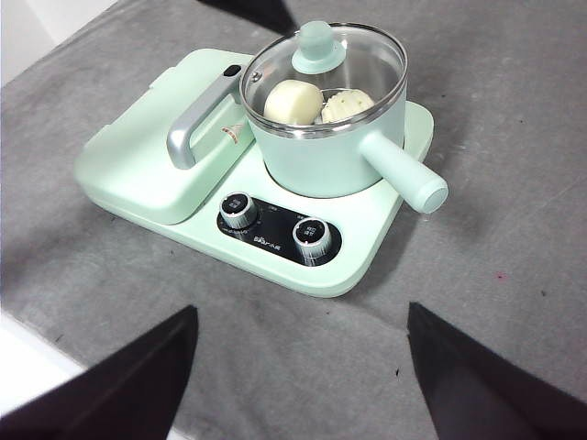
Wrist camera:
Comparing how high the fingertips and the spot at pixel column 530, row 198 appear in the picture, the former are lower.
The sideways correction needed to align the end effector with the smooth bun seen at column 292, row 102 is 0.9 centimetres left.
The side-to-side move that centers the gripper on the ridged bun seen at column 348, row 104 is 4.5 centimetres right.
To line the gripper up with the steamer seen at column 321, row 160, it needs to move 1.8 centimetres right.
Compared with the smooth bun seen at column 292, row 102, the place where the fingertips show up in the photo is lower.
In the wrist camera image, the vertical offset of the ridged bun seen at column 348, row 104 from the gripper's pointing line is 3.1 centimetres up.
